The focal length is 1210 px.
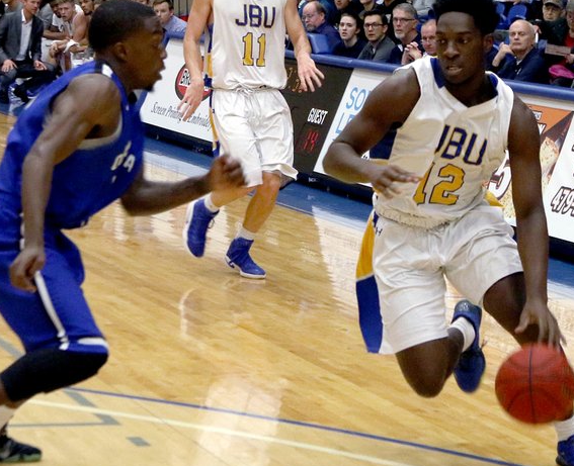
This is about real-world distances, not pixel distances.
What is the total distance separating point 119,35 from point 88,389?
182cm

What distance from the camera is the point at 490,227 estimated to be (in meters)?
4.77

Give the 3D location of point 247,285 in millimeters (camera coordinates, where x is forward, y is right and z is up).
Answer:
(7594, -248, -331)

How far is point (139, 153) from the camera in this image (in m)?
4.11

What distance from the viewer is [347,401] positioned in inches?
212

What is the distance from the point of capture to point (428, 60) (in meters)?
4.75

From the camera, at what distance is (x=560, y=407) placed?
423 cm

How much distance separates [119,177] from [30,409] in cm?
127

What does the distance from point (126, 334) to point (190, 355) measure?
1.57 feet

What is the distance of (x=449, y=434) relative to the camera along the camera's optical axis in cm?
504

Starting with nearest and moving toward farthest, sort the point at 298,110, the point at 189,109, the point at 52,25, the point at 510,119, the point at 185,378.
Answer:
the point at 510,119 < the point at 185,378 < the point at 189,109 < the point at 298,110 < the point at 52,25

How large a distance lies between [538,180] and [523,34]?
6468 mm

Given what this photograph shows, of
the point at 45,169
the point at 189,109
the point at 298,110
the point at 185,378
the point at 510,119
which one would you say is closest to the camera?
the point at 45,169

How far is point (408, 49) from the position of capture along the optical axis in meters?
11.4

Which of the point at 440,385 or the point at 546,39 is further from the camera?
the point at 546,39

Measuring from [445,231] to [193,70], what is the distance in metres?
3.57

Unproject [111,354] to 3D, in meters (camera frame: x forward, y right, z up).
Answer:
(5.77, -0.84, -0.58)

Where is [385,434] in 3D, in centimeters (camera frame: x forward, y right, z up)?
(497, 40, -82)

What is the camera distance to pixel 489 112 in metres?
4.60

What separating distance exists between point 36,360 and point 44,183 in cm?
56

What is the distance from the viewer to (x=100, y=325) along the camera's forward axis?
247 inches

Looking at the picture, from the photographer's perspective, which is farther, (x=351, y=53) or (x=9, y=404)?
(x=351, y=53)
